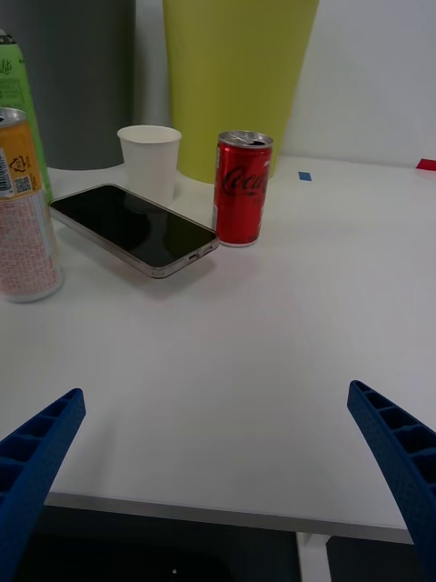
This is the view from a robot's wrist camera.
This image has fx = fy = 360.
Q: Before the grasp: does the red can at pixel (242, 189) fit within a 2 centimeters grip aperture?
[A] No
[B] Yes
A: [A] No
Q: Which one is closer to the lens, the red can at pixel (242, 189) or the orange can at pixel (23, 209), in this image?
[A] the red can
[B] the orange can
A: [B] the orange can
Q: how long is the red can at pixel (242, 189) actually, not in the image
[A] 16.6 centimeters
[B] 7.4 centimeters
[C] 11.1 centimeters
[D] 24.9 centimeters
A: [C] 11.1 centimeters
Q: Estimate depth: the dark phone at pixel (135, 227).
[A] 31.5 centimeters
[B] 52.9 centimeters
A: [A] 31.5 centimeters
